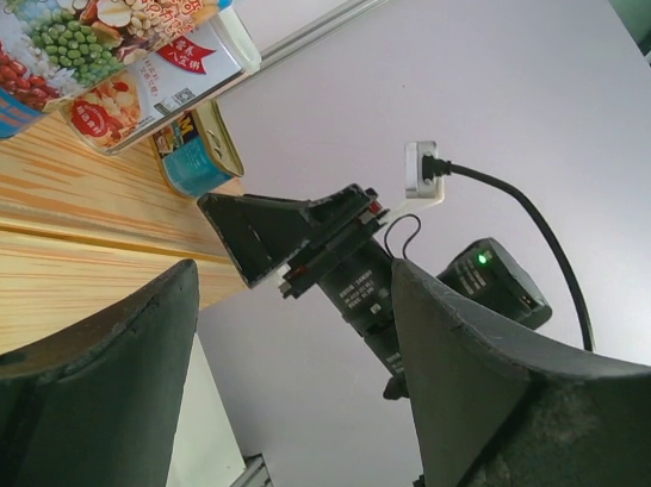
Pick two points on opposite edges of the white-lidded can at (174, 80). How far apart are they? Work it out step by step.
Actual size: about 12.6 cm
Edge pixels: (81, 136), (249, 36)
Size in the image = sqrt((249 - 81)^2 + (136 - 36)^2) = 196 px
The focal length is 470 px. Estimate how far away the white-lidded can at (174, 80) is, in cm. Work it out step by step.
Depth = focal length * actual size / size in the image = 470 * 12.6 / 196 = 30.2 cm
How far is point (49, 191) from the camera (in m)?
0.238
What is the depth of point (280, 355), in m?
0.911
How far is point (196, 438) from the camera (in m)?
0.759
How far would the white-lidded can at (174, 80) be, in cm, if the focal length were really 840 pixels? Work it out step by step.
Depth = focal length * actual size / size in the image = 840 * 12.6 / 196 = 54.0 cm
